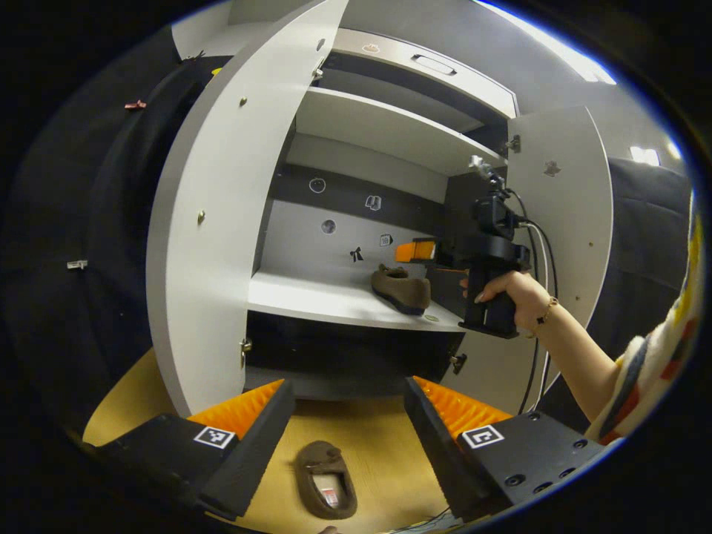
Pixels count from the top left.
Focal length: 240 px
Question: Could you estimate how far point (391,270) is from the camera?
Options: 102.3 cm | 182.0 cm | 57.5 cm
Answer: 57.5 cm

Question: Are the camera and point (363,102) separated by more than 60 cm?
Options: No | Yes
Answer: No

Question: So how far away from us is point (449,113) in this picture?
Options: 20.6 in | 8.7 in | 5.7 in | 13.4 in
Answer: 20.6 in

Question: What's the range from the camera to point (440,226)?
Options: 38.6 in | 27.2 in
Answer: 27.2 in

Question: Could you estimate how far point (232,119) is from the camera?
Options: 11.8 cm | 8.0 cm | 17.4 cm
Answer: 11.8 cm

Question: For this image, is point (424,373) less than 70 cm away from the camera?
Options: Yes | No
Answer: Yes

